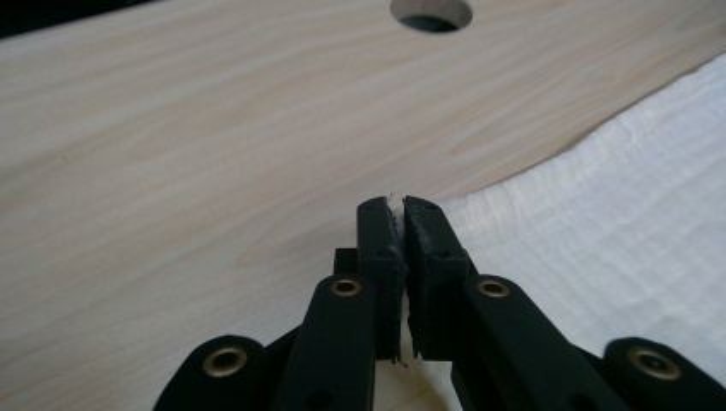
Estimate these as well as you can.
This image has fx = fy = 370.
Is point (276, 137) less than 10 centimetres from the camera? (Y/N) N
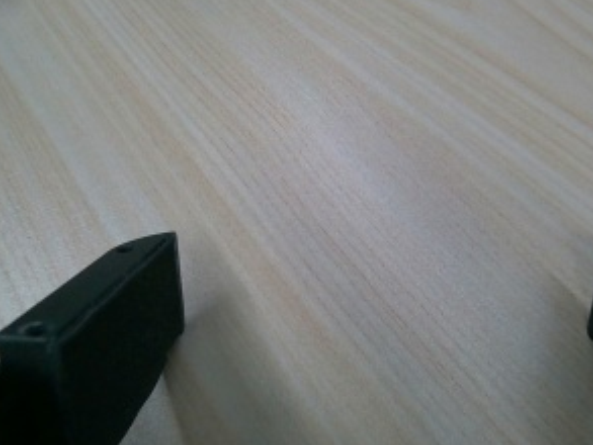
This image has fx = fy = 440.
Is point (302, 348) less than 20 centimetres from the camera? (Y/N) Y
